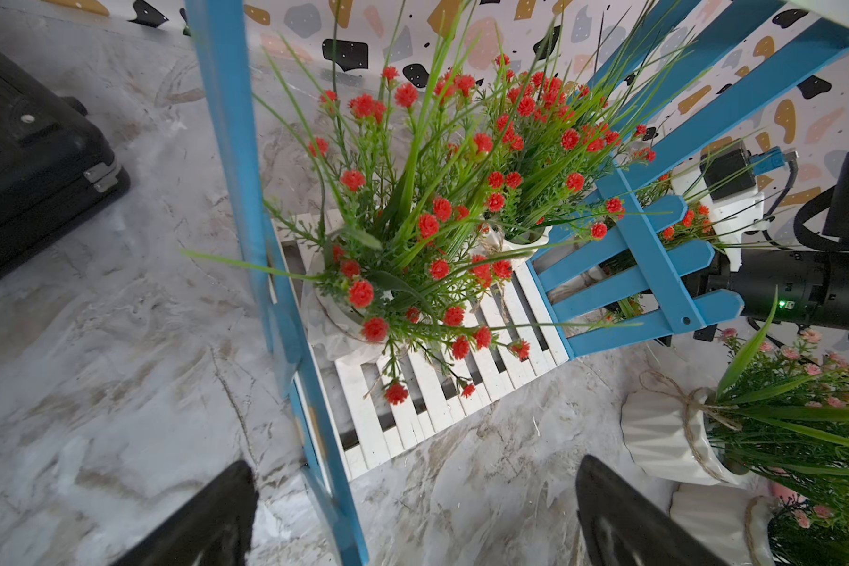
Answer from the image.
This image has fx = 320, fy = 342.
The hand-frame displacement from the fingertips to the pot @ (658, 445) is 25.1cm right, 19.1cm down and 16.3cm forward.
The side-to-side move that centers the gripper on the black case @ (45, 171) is 22.6cm left.
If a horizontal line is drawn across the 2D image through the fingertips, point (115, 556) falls below it.
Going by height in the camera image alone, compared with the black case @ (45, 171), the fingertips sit lower.
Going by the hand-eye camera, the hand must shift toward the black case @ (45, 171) up.
